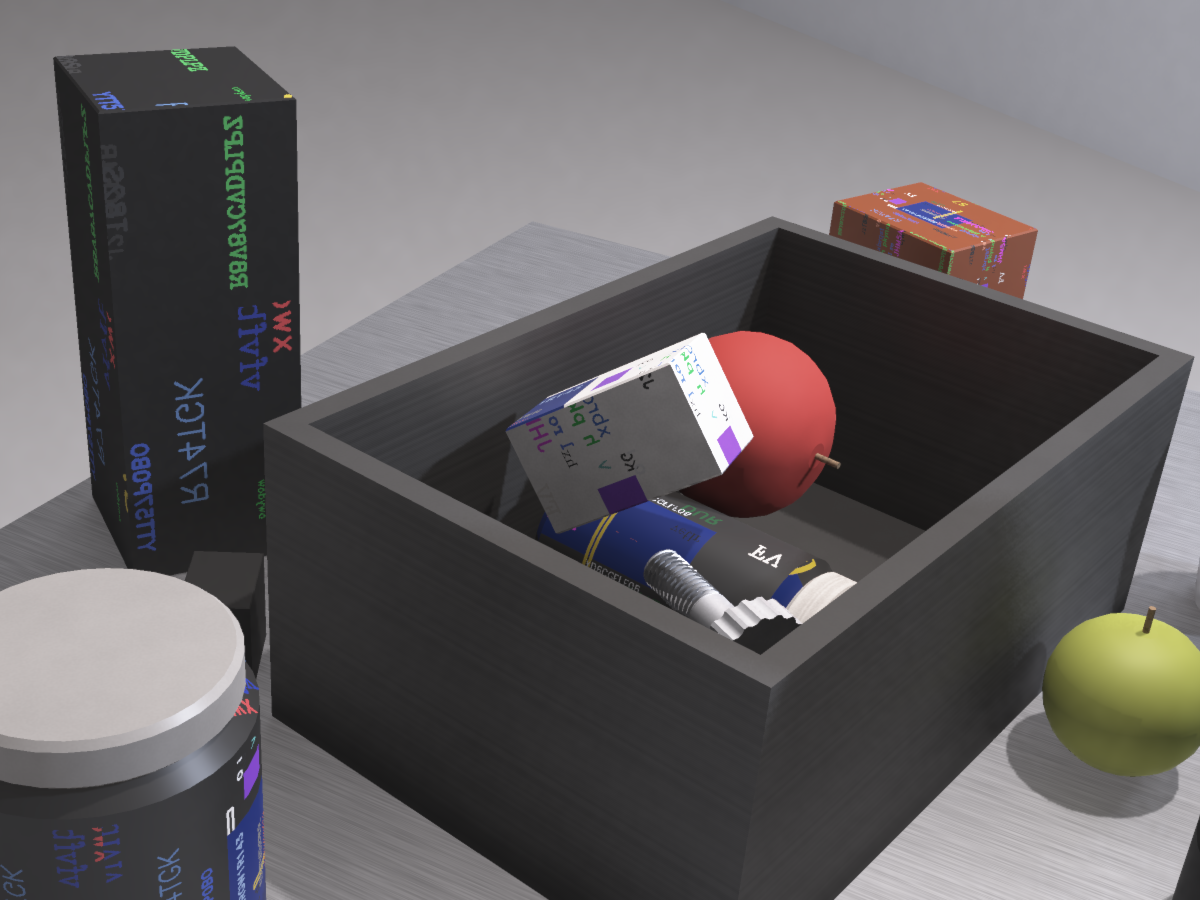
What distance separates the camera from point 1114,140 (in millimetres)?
3731

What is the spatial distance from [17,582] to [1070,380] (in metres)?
0.434

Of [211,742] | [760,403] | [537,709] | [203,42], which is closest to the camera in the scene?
[211,742]

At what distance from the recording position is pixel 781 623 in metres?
0.525

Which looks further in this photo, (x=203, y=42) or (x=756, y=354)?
(x=203, y=42)

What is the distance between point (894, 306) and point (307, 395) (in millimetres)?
297

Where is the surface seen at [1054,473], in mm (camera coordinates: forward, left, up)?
(538, -154, -8)

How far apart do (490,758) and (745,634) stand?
0.092 meters

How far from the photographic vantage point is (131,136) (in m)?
0.560

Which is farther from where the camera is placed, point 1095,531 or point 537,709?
point 1095,531

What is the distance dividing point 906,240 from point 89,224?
1.215ft

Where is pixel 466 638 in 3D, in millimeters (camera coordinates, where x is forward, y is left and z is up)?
(489, 41, -58)

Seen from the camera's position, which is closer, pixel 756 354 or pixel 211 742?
pixel 211 742

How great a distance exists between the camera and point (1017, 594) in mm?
555

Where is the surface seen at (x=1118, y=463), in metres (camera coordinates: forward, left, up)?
(0.595, -0.194, -0.005)

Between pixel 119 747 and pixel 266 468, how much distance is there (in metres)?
0.151

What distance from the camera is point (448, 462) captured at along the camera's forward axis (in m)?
0.589

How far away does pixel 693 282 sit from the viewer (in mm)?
678

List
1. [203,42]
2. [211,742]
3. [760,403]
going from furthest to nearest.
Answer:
[203,42] → [760,403] → [211,742]

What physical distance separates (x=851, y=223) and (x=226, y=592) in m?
0.365

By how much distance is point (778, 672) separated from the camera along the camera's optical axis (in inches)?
16.57

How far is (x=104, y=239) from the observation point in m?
0.578

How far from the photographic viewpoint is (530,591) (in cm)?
46.3
